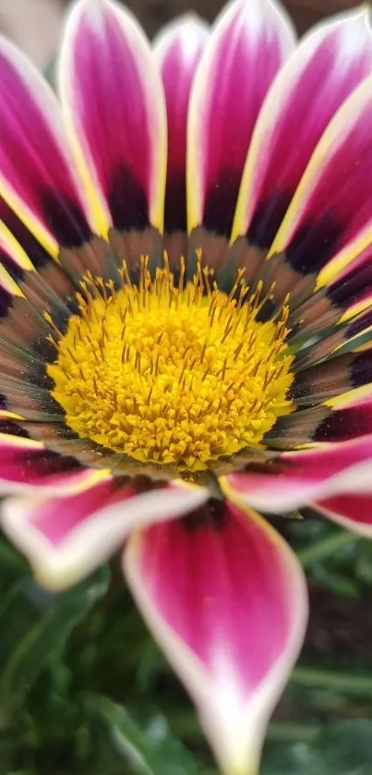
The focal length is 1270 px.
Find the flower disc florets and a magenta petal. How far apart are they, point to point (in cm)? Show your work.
Flower disc florets: at (172, 367), depth ≈ 11.8 cm
Magenta petal: at (176, 90), depth ≈ 12.5 cm
Difference across the image ≈ 2.7 cm
Depth difference = 12.5 − 11.8 = 0.7 cm
Straight-line distance = √(difference across the image² + depth difference²) = √(2.7² + 0.7²) = 2.8 cm
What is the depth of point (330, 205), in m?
0.12
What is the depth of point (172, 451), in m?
0.11
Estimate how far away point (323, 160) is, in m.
0.12
